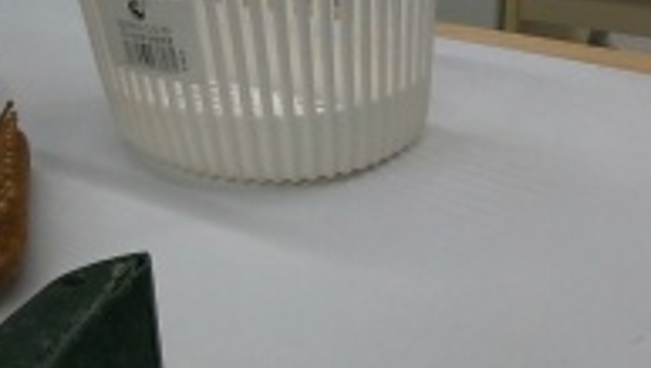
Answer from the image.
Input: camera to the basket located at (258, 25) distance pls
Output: 26.1 cm, roughly.
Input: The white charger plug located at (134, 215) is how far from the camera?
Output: I don't see any white charger plug in this image.
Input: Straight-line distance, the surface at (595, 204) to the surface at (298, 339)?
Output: roughly 12.8 cm
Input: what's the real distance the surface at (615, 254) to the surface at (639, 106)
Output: Somewhere around 13.9 cm.
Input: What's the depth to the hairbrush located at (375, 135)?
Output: I can't see the hairbrush here.
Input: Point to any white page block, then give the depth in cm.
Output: I can't see the white page block here.
